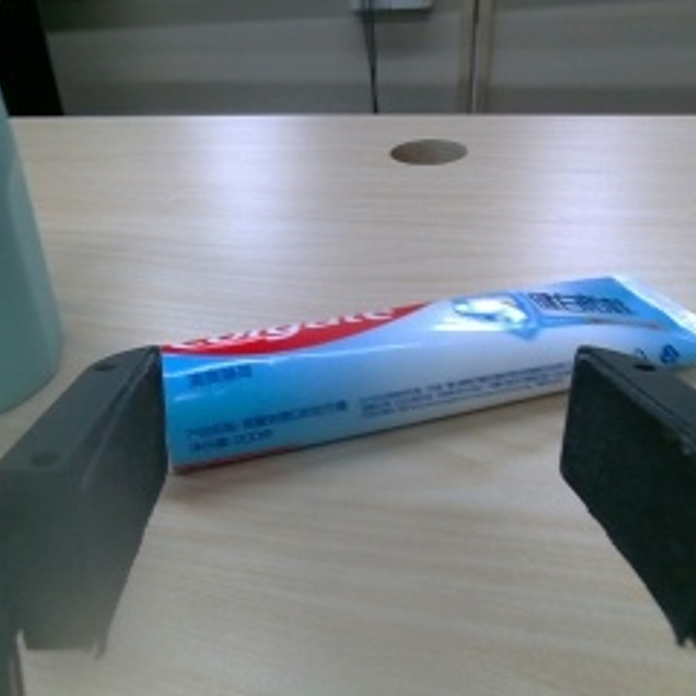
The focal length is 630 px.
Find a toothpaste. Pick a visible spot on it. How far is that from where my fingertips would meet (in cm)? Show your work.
Where the fingertips would meet: at (358, 384), depth ≈ 11.2 cm
Toothpaste: at (282, 387), depth ≈ 18.0 cm
Forward = object depth − fingertip depth = 18.0 − 11.2 = 6.8 cm
Right of the fingertips ≈ -1.6 cm
Down from the fingertips ≈ 0.5 cm
Total distance = √(forward² + right² + down²) = √(6.8² + (-1.6)² + 0.5²) = 7.0 cm
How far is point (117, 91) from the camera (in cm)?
152.7
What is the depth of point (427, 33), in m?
1.300
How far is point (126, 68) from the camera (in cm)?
148.6
